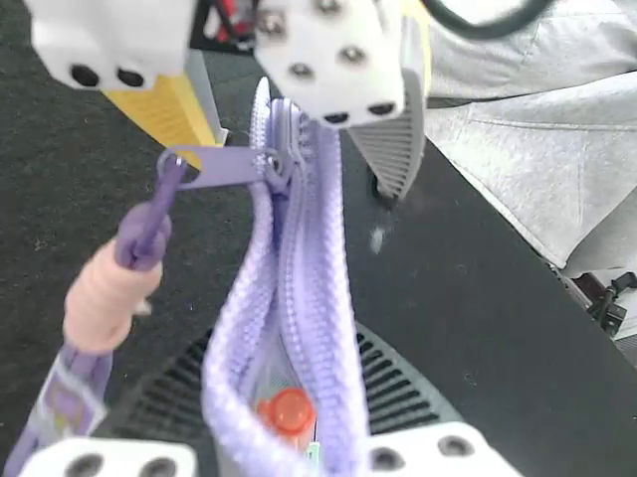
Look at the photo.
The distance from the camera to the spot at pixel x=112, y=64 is 9.7 centimeters.
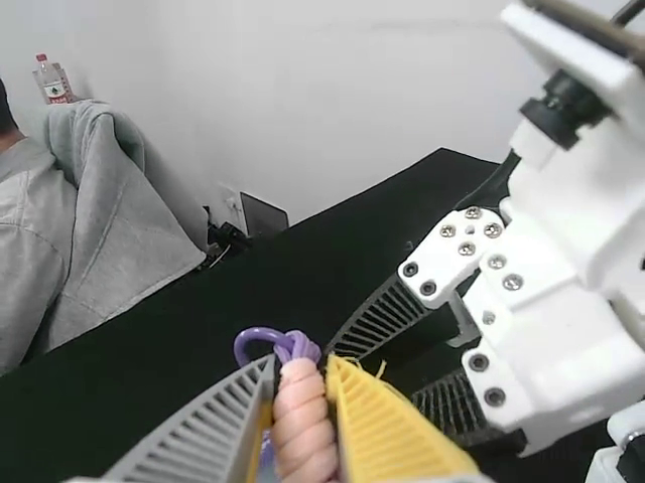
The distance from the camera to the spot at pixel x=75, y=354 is 53.4 centimeters.
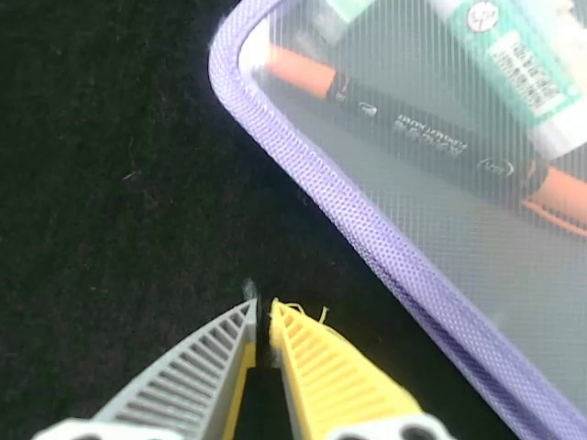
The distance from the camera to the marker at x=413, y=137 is 15.2 centimeters.
